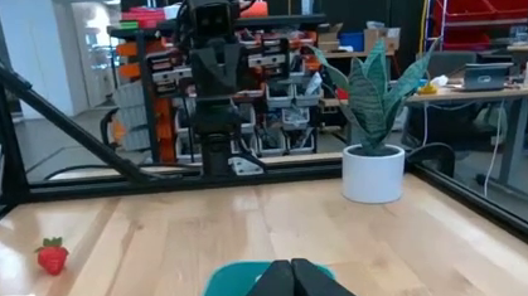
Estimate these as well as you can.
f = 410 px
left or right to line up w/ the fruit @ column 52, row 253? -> Left.
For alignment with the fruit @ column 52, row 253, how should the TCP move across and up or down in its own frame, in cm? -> 25 centimetres to the left, then 17 centimetres down.
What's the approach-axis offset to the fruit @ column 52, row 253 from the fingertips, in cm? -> 33 centimetres.
